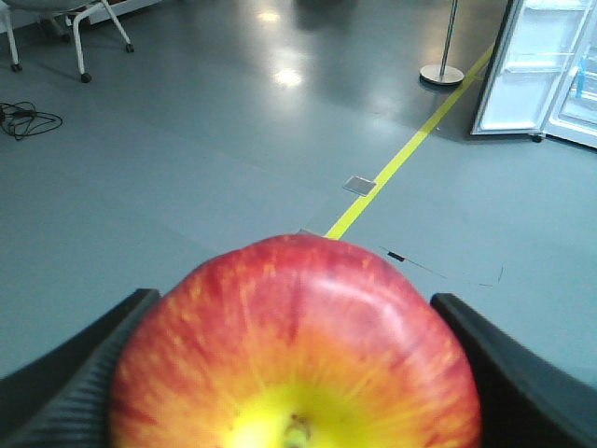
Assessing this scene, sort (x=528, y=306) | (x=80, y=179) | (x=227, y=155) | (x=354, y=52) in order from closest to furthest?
(x=528, y=306) → (x=80, y=179) → (x=227, y=155) → (x=354, y=52)

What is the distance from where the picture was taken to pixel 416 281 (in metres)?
1.637

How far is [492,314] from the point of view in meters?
1.534

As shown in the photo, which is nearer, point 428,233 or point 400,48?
point 428,233

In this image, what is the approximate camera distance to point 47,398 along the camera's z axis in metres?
0.076

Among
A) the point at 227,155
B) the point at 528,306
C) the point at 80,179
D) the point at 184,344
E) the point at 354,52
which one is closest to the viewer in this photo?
the point at 184,344

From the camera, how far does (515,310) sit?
155.4 cm

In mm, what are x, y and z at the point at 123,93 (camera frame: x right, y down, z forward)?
(-1013, -677, 2709)

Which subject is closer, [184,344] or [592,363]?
[184,344]

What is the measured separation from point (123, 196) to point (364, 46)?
7.289ft

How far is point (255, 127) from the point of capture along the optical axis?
2.451m

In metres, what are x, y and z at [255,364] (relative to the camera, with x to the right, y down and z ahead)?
(-0.008, 0.028, 0.084)

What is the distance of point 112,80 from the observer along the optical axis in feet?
9.297

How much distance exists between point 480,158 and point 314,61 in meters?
1.420

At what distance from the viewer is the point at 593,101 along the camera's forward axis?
2285 mm

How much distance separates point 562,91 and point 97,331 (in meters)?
2.593

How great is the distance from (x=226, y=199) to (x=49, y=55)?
6.562ft

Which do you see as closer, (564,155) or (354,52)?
(564,155)

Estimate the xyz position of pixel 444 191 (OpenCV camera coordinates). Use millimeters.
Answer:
(656, -78, 2052)

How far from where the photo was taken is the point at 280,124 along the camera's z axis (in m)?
2.483

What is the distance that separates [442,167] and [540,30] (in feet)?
2.318

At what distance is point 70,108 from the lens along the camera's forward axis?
2.545 meters

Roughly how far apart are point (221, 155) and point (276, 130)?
1.194ft
